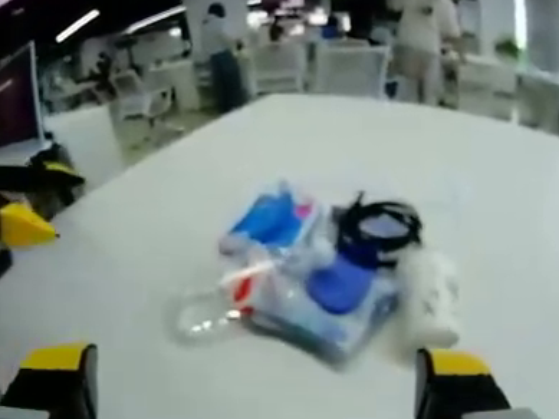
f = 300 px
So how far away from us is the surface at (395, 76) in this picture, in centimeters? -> Approximately 227.5 cm.
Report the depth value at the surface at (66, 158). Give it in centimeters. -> Its depth is about 159.9 cm.
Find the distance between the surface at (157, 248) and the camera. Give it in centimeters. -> It's roughly 41.2 cm from the lens.
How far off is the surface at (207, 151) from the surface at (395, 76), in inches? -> It's about 86.2 in.
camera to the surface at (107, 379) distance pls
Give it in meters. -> It's about 0.237 m away.
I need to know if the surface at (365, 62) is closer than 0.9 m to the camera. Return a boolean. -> False
